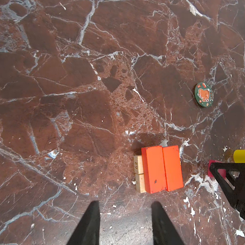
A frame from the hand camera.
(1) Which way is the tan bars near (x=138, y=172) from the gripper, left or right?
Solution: right
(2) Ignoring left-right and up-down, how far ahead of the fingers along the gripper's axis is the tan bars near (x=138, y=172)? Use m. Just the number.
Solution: 0.121
